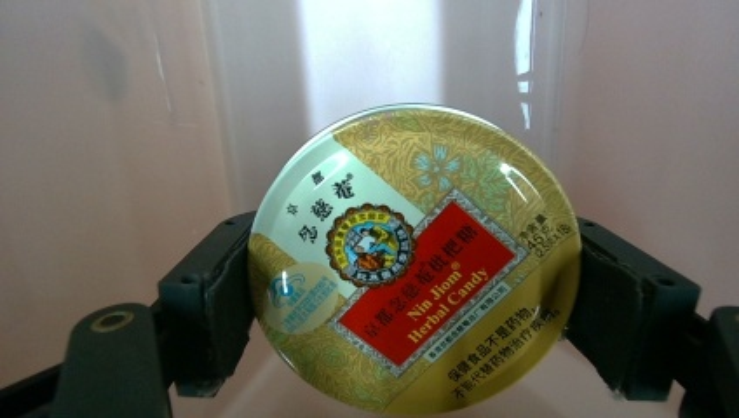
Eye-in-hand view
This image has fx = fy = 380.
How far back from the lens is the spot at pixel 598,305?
70 mm.
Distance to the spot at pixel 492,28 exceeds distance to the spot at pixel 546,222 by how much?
81 mm.
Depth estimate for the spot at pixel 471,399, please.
79 mm.
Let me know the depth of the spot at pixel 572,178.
169 mm.
